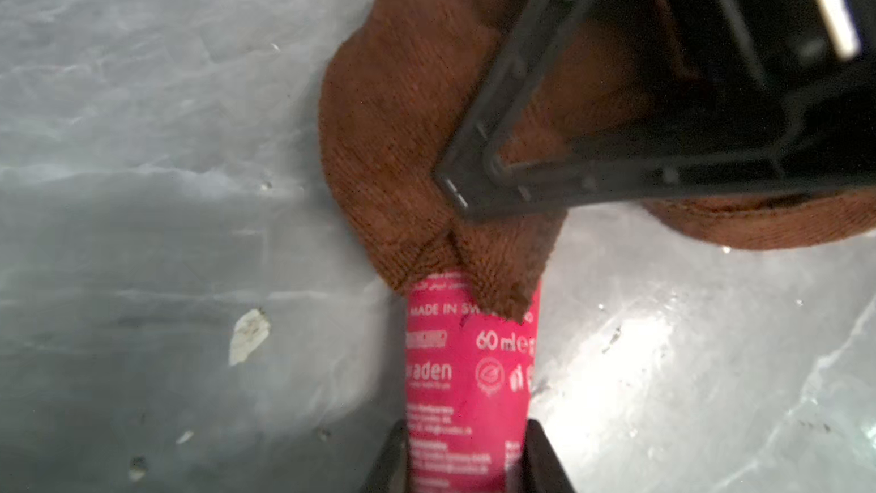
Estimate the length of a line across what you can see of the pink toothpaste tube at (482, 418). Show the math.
True span ≈ 2.9 cm
Edges: (406, 417), (527, 420)
Span in the image = √((527 - 406)² + (420 - 417)²) = 121 px
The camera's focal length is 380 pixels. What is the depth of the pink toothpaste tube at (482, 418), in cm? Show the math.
Distance = focal length × true span / span in the image = 380 × 2.9 / 121 = 9.1 cm
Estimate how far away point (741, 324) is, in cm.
12.0
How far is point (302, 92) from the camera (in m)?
0.115
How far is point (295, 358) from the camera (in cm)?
10.0
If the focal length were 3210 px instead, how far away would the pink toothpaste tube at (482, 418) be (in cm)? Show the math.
Distance = focal length × true span / span in the image = 3210 × 2.9 / 121 = 76.9 cm
